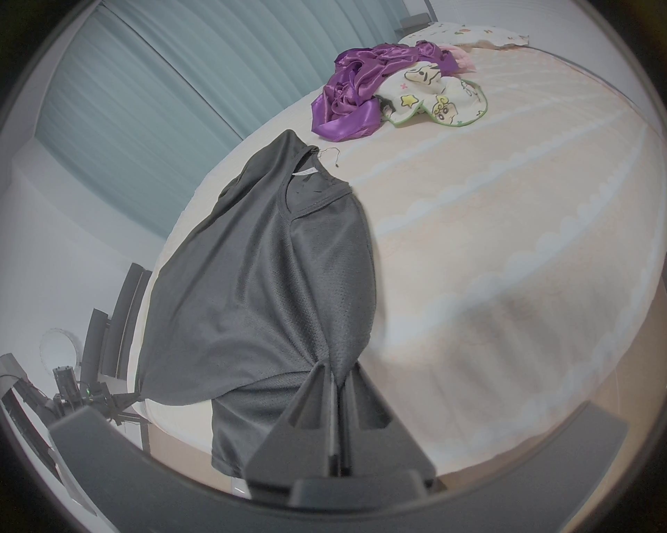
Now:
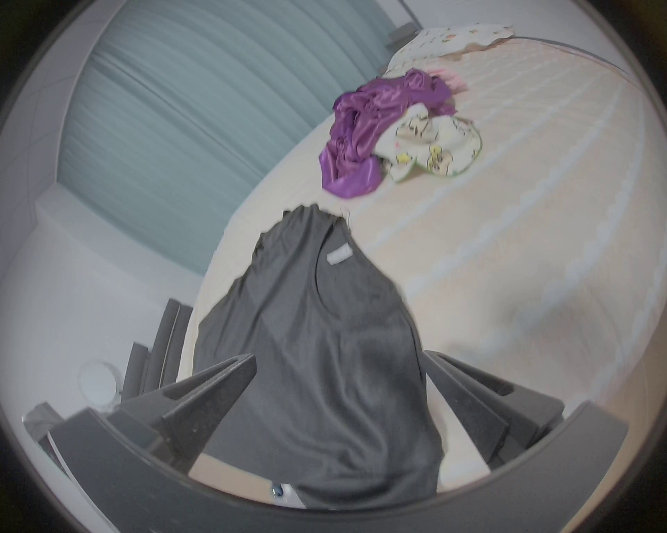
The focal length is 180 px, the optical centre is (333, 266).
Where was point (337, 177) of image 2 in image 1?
[330, 119]
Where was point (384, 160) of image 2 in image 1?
[385, 106]
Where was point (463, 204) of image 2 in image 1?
[469, 147]
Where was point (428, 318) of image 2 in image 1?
[437, 245]
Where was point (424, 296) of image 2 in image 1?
[430, 222]
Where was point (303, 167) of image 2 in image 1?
[291, 123]
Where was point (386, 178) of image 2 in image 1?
[385, 124]
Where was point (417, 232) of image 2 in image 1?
[418, 165]
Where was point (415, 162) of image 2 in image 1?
[420, 106]
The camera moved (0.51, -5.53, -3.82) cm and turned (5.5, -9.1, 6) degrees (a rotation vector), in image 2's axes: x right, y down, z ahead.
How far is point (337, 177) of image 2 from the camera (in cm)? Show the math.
Same point in image 1: (330, 119)
Lens distortion: too large to triangulate
Depth by eye ≈ 30.6 cm
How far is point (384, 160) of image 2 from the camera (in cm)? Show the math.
Same point in image 1: (385, 106)
Lens distortion: too large to triangulate
Depth by eye ≈ 25.4 cm
